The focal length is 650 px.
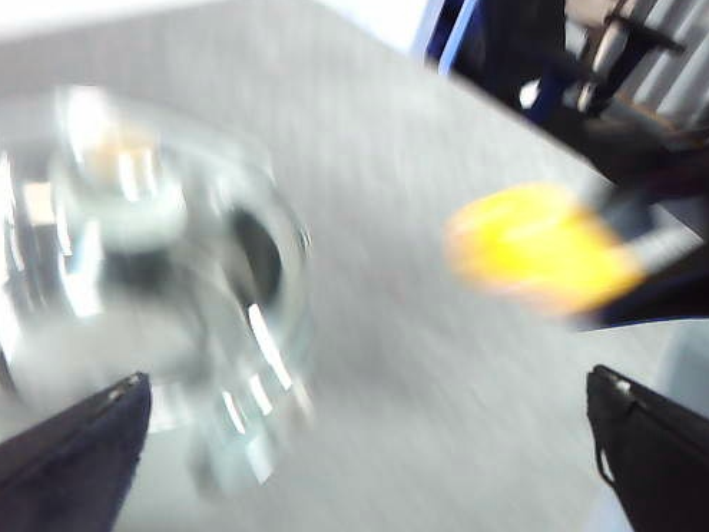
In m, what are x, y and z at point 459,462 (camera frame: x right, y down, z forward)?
(0.082, 0.153, 0.508)

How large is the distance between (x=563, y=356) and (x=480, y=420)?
5.36 inches

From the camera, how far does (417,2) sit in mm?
1509

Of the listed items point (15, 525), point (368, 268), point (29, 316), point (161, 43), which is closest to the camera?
point (15, 525)

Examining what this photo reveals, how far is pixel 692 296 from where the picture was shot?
0.900ft

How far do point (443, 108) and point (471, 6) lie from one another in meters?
0.47

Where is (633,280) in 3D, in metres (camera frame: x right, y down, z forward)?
(0.116, 0.006, 0.268)

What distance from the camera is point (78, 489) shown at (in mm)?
104

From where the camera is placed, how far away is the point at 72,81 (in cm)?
72.7

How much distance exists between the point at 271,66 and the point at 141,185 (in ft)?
1.92

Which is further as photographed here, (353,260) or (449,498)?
(353,260)

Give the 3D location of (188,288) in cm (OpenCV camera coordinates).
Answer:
(-12.8, 1.8, 50.5)

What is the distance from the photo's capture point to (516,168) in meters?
0.87

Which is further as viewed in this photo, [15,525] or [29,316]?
[29,316]

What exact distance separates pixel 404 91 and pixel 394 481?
62.3 cm

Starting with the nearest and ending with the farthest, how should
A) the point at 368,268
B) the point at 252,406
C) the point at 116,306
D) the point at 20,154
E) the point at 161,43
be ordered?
the point at 252,406 < the point at 20,154 < the point at 116,306 < the point at 368,268 < the point at 161,43

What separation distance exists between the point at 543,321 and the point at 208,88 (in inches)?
19.03

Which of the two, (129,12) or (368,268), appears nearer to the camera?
(368,268)

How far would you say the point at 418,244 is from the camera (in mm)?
695

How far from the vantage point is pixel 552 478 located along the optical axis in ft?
1.71

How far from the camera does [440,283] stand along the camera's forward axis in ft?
2.16

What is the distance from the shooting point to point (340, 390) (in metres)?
0.53

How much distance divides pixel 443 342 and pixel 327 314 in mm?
111
